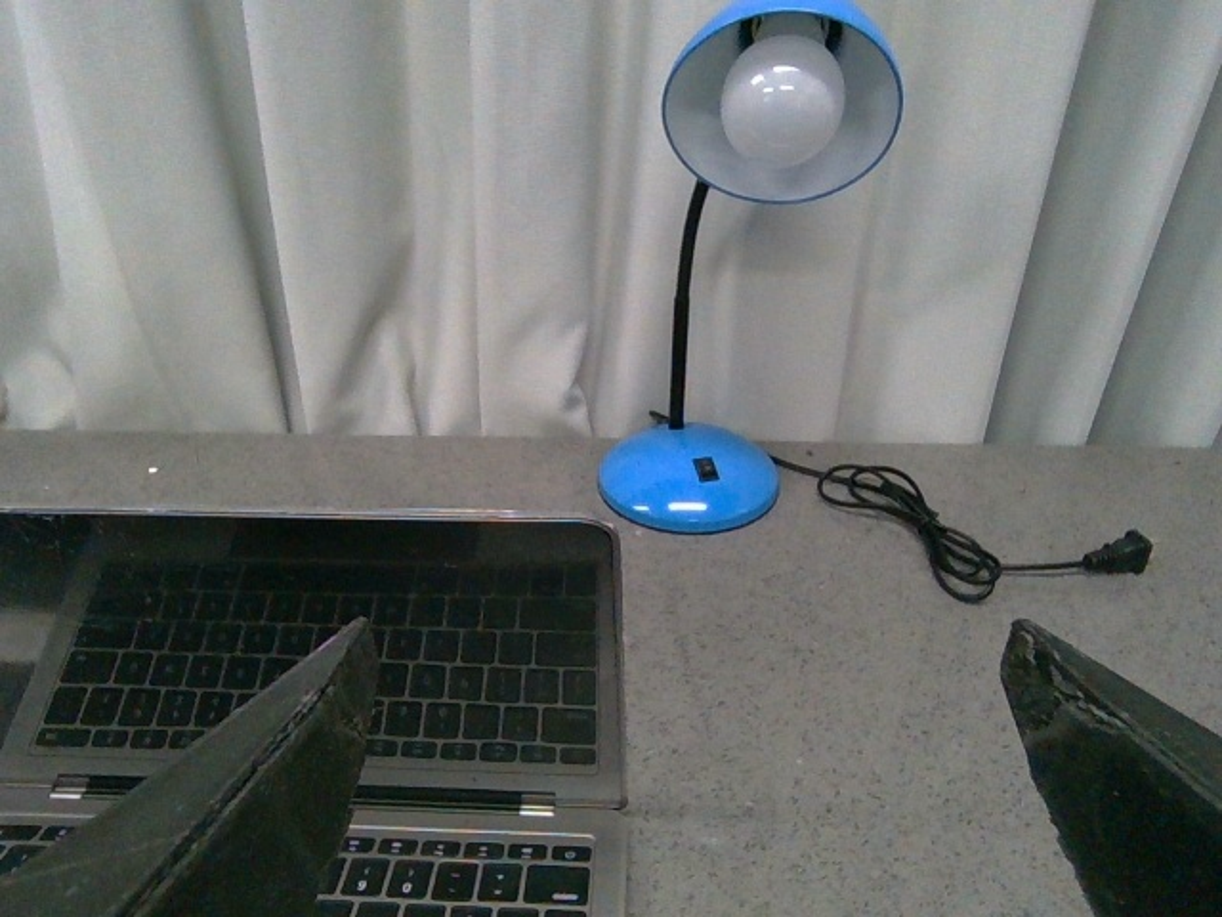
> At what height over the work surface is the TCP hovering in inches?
9.9 in
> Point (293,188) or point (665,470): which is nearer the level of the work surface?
point (665,470)
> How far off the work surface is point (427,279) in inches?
5.3 in
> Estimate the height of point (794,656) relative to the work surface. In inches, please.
0.0 in
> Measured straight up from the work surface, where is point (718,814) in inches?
0.0 in
